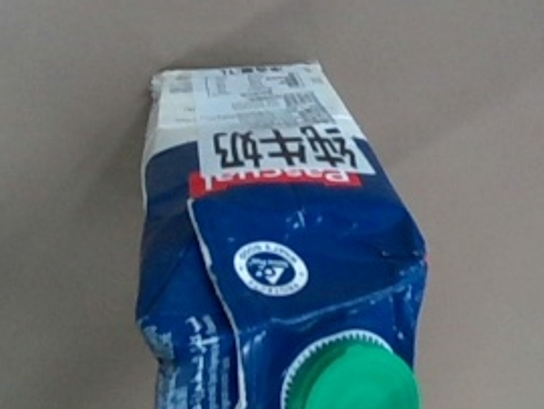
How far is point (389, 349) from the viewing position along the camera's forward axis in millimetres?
187

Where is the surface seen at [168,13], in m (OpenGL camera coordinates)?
(-0.045, 0.083, -0.339)

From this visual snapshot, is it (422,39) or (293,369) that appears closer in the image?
(293,369)

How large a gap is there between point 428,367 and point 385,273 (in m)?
0.258

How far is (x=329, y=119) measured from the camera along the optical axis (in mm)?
276

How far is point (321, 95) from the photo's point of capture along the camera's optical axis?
30.9 cm

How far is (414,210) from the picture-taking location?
39.2 cm

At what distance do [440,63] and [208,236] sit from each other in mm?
210

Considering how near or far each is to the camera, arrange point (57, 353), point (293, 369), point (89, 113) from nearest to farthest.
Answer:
point (293, 369) → point (89, 113) → point (57, 353)

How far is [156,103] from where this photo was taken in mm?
335

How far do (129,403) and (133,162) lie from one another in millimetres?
131

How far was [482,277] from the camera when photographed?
0.413 metres

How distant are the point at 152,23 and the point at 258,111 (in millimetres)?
83

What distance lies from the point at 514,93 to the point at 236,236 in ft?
0.753

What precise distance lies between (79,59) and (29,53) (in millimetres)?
21

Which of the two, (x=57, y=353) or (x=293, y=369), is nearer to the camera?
(x=293, y=369)

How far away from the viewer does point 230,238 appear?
194 mm

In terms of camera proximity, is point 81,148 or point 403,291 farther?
point 81,148

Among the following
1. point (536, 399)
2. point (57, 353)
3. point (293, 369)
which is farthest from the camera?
point (536, 399)

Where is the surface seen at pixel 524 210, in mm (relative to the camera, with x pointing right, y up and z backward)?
(133, -3, -401)

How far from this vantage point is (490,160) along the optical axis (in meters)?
0.387

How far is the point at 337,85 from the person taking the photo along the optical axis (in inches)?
14.24

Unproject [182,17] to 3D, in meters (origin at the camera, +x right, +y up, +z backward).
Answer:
(-0.039, 0.082, -0.340)
